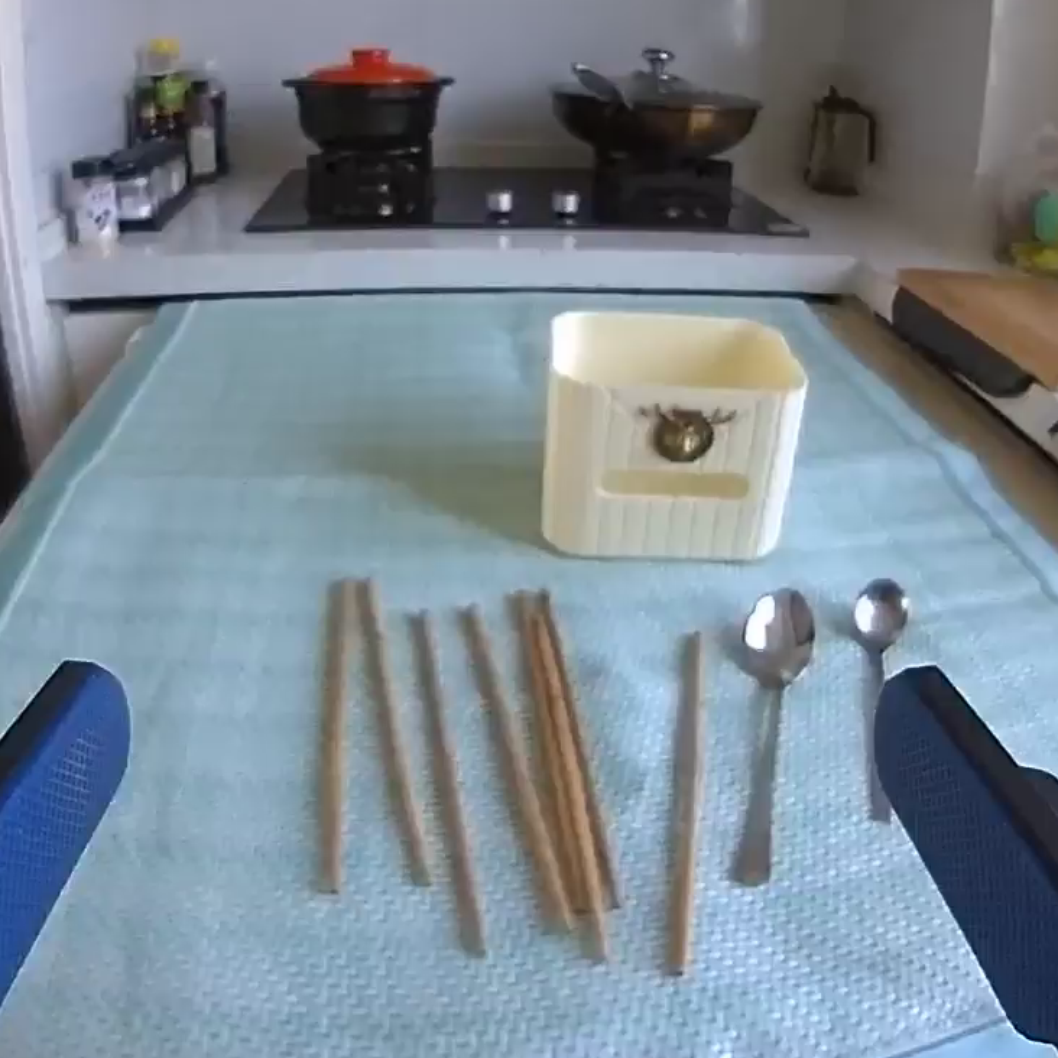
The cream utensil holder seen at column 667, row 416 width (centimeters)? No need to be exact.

That'd be about 16 cm.

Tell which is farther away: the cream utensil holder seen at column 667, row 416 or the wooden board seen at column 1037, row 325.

the wooden board

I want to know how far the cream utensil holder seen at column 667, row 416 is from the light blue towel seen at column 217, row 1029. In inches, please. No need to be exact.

Roughly 16 in.

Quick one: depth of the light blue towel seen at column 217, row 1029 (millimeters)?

Approximately 271 mm.

